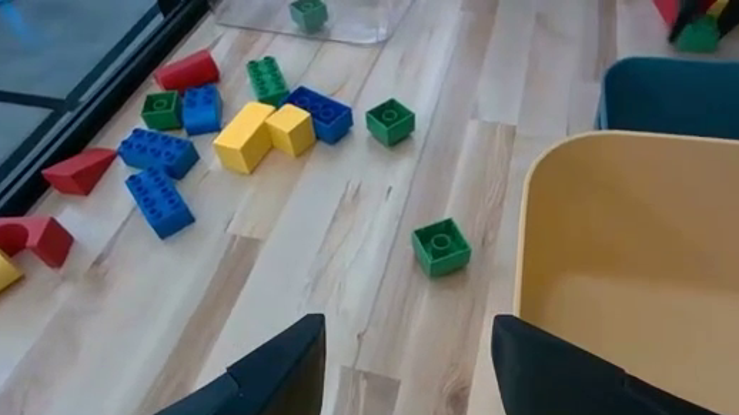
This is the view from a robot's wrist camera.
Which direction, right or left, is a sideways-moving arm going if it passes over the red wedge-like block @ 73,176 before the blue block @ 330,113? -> right
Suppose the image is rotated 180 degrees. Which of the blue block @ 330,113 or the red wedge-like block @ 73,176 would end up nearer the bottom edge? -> the blue block
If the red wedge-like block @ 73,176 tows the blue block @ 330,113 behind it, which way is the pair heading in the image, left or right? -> left
